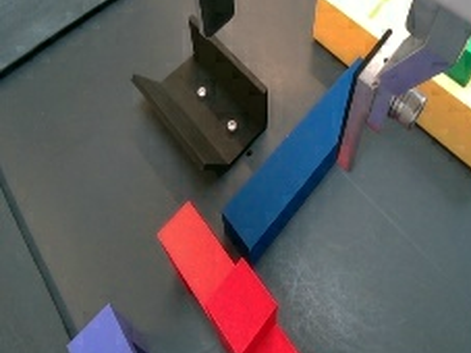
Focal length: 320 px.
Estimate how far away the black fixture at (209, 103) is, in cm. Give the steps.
True span ≈ 11.9 cm
Edges: (176, 69), (250, 145)
Span in pixels = √((250 - 176)² + (145 - 69)²) = 106 px
Depth = focal length × true span / span in pixels = 320 × 11.9 / 106 = 35.9 cm
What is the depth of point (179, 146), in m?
0.346
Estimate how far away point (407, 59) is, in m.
0.098
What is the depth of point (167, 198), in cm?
32.1
